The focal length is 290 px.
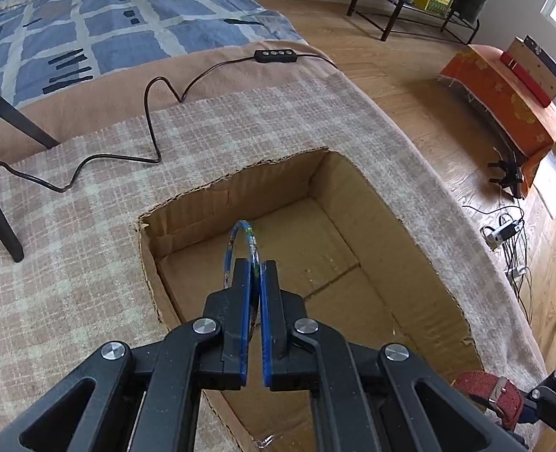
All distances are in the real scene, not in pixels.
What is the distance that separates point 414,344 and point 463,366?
53 millimetres

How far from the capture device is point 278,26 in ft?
1.566

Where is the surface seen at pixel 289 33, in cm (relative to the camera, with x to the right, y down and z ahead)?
(3.0, -36.3, 47.1)

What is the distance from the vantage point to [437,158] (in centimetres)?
93.2

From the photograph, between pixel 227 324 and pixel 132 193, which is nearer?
pixel 227 324

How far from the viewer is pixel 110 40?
363 millimetres

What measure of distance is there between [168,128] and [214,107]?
0.060 m

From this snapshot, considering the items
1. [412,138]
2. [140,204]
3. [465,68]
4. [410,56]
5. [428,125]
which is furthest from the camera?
[410,56]

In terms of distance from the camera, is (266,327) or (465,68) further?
(465,68)

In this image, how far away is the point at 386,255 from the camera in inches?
9.09

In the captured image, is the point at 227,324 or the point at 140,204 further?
the point at 140,204

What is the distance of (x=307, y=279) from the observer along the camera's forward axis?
235mm

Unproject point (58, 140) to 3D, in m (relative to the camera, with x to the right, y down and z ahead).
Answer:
(-0.234, -0.086, 0.238)

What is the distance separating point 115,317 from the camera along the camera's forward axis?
18.8 centimetres

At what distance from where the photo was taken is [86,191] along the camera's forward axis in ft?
0.736

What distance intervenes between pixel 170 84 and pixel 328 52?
3.435 ft

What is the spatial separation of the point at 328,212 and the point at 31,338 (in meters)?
0.280

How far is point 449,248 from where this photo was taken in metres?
0.295

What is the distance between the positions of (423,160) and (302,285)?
239 mm

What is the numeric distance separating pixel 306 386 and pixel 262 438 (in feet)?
0.482

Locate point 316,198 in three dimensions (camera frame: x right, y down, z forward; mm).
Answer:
(36, -25, 270)

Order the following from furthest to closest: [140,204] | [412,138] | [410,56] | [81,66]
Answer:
[410,56], [412,138], [81,66], [140,204]

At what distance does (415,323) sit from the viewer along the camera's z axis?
0.224 meters
